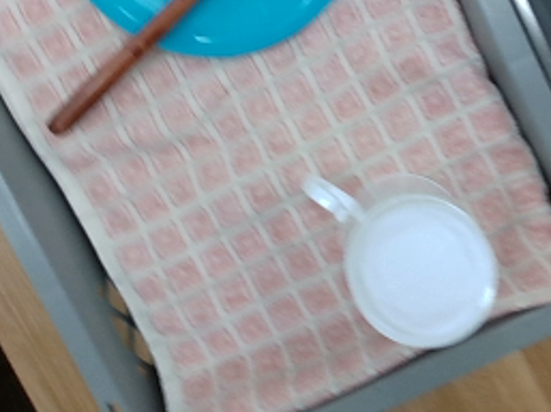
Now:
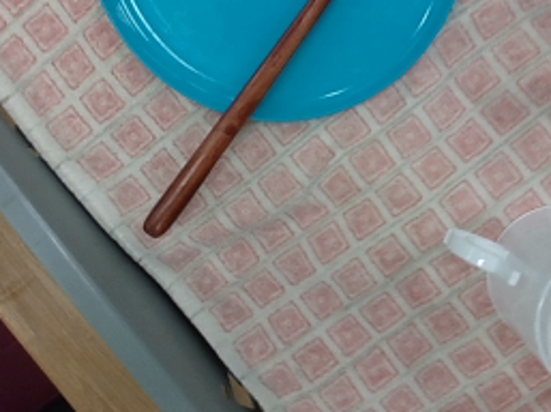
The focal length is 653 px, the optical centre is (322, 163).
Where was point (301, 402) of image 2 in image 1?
[164, 311]
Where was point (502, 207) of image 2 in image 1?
[363, 167]
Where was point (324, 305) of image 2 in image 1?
[200, 229]
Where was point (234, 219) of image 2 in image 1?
[132, 136]
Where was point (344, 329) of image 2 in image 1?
[213, 253]
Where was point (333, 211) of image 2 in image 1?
[220, 145]
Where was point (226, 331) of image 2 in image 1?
[110, 237]
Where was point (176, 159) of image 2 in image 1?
[90, 73]
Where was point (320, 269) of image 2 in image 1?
[201, 196]
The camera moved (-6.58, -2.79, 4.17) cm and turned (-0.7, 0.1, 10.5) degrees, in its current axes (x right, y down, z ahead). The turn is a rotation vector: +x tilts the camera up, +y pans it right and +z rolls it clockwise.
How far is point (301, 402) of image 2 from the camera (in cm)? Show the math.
Match in image 1: (164, 311)
Lens distortion: small
With the camera's turn undone = (164, 311) rotated by (0.7, -0.1, -10.5) degrees = (192, 329)
Parallax in x = 192 - 301 = -109 px
Pixels from centre = 192 - 322 = -130 px
Depth = (focal length × move right - pixels from centre × move ahead) / parallax = (653 × (-6.58) - (-130) × 4.17) / (-109) = (-4296.74 - (-542.1)) / (-109) = -3754.64 / (-109) = 34.4 cm
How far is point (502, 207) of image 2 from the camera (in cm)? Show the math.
Match in image 1: (363, 167)
Lens distortion: small
With the camera's turn undone = (363, 167) rotated by (0.7, -0.1, -10.5) degrees = (361, 152)
Parallax in x = 361 - 502 = -141 px
Pixels from centre = 361 - 322 = 39 px
Depth = (focal length × move right - pixels from centre × move ahead) / parallax = (653 × (-6.58) - 39 × 4.17) / (-141) = (-4296.74 - 162.63) / (-141) = -4459.37 / (-141) = 31.6 cm
